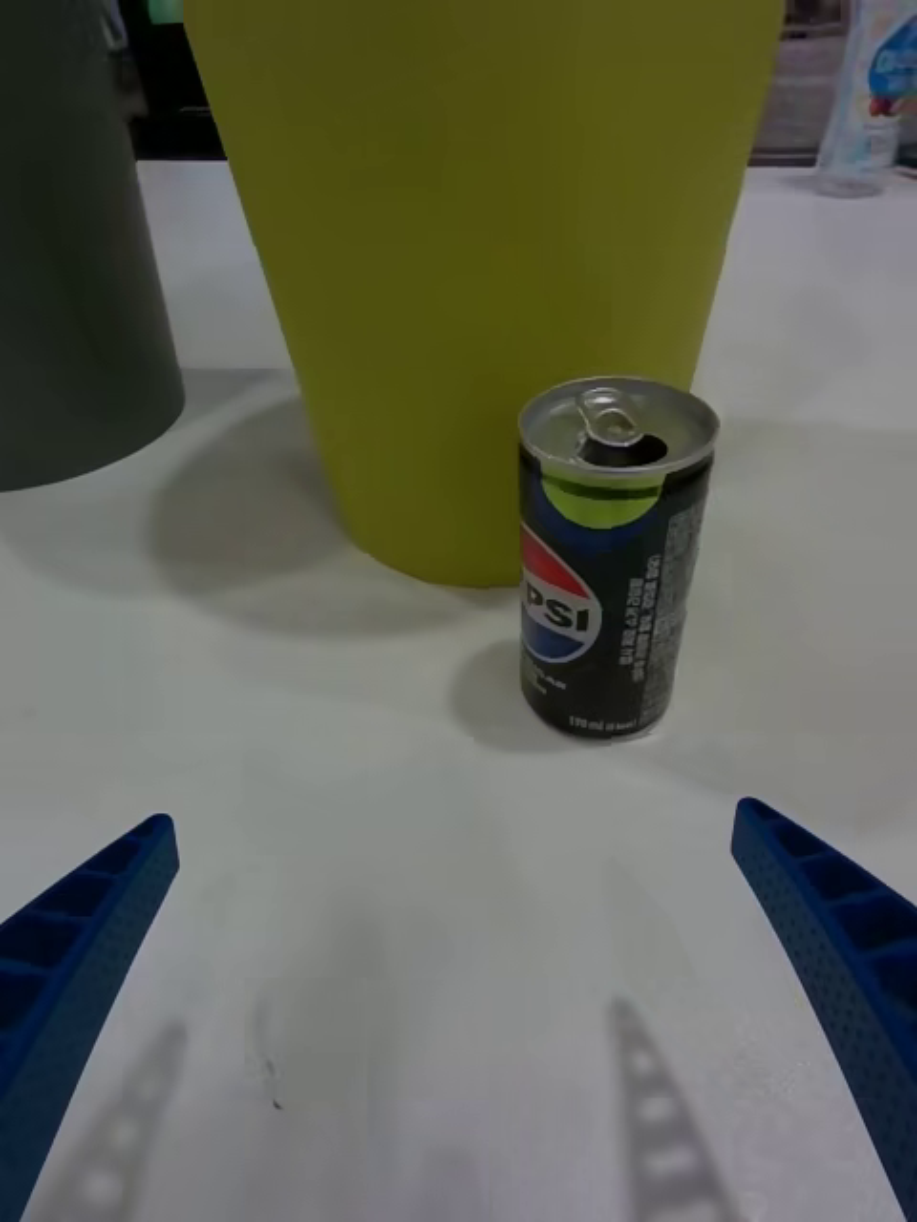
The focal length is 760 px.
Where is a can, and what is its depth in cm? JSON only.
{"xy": [614, 562], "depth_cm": 19.5}
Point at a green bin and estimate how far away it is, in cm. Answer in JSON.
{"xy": [476, 247], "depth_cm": 21.1}
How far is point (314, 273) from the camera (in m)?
0.236
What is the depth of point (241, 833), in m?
0.230
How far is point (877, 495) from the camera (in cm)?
33.5
